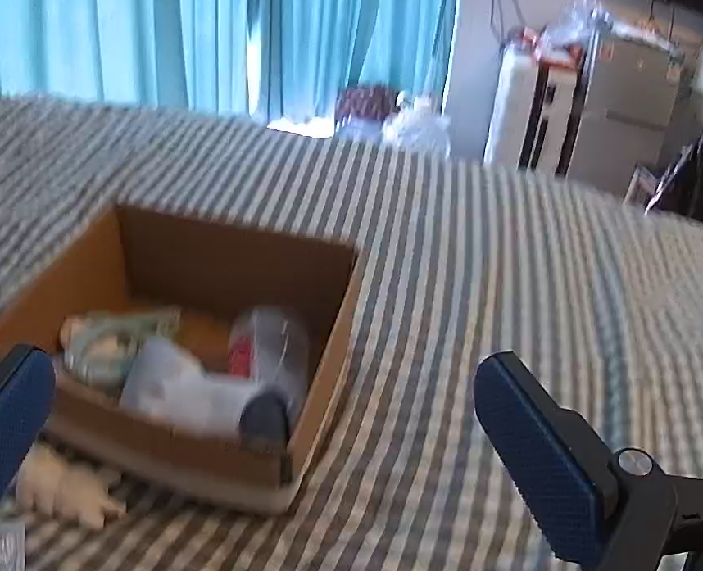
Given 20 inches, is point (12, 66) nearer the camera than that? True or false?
false
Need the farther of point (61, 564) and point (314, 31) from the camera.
point (314, 31)
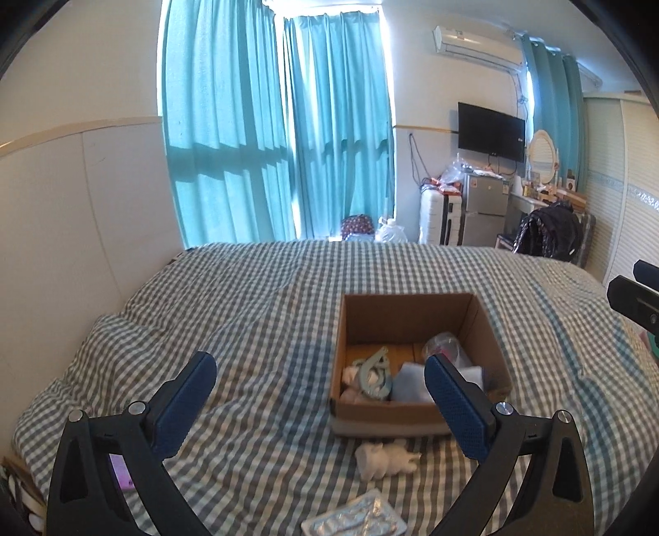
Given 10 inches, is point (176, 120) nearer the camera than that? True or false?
false
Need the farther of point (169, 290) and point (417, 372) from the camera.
point (169, 290)
